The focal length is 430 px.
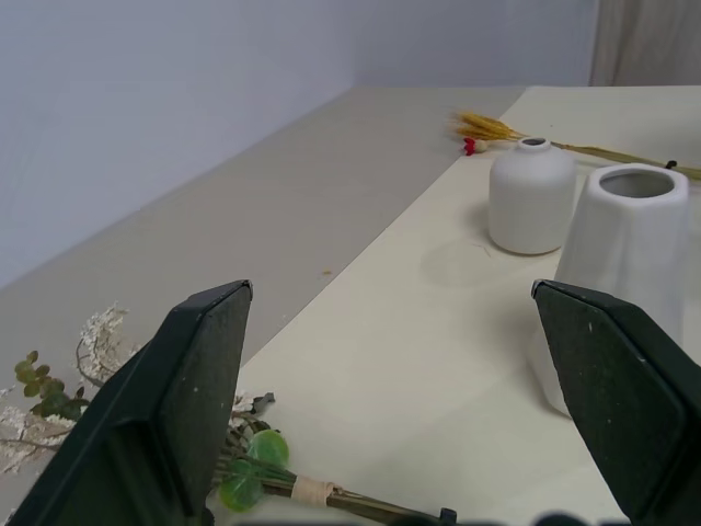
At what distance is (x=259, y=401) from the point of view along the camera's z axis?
1.003 ft

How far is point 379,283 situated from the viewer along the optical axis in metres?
0.397

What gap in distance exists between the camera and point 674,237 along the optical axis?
0.612ft

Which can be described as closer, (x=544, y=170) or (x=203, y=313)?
(x=203, y=313)

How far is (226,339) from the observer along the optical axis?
86mm

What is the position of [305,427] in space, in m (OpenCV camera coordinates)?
(-0.032, 0.108, 0.290)

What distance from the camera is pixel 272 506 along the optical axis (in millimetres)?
251

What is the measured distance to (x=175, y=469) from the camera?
0.064m

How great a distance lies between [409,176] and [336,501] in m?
0.416

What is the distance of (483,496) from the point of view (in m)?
0.231

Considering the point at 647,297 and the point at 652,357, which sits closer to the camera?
the point at 652,357

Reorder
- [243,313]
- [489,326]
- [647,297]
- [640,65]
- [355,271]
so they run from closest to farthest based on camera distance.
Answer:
1. [243,313]
2. [647,297]
3. [489,326]
4. [355,271]
5. [640,65]

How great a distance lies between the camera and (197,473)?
0.070 meters

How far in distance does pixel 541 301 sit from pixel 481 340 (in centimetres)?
22.7

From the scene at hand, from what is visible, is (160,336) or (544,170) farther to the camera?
(544,170)

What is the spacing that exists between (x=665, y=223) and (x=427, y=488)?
0.591 feet

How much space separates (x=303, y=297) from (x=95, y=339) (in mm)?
182

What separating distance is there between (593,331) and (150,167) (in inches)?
27.76

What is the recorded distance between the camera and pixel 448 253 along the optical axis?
41.1 centimetres

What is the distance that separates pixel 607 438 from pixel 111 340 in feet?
0.899

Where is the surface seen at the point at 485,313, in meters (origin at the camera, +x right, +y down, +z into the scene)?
(0.104, 0.036, 0.338)

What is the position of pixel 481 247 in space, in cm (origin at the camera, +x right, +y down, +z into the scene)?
(12.2, -1.9, 41.0)

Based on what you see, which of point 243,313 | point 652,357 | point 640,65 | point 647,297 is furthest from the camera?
point 640,65
